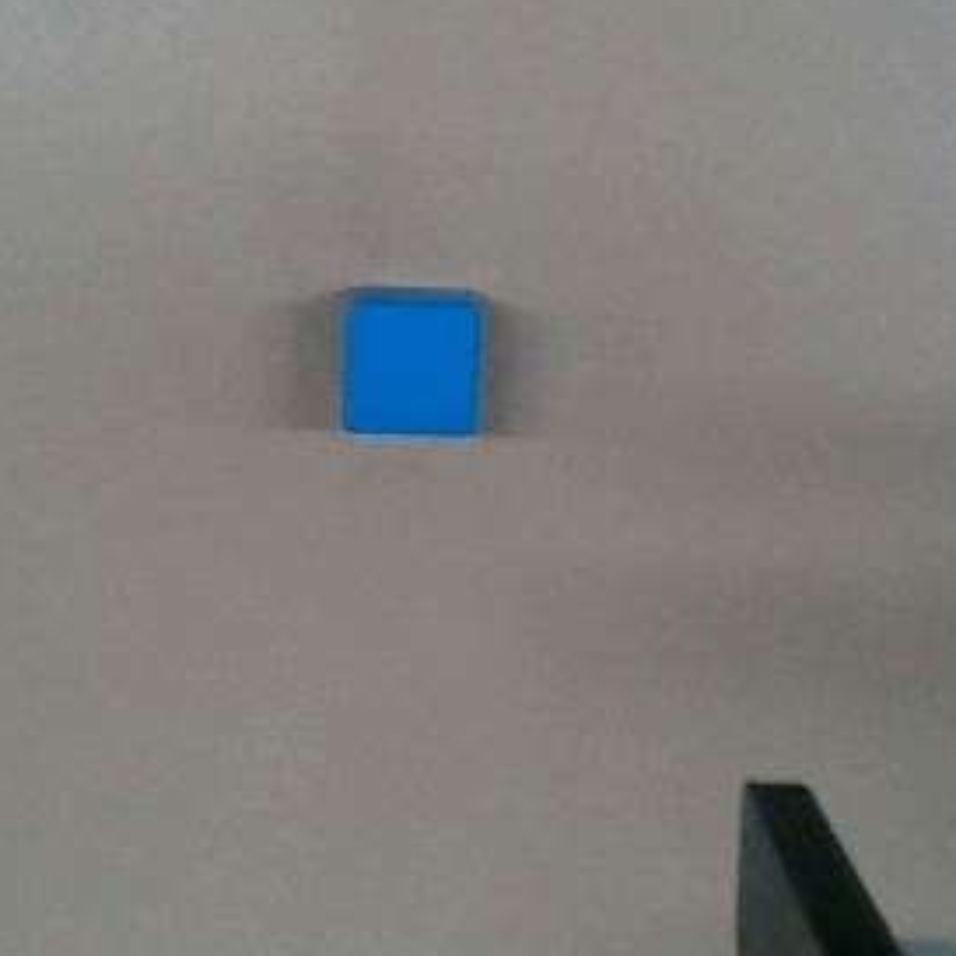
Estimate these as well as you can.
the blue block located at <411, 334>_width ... 5 centimetres.
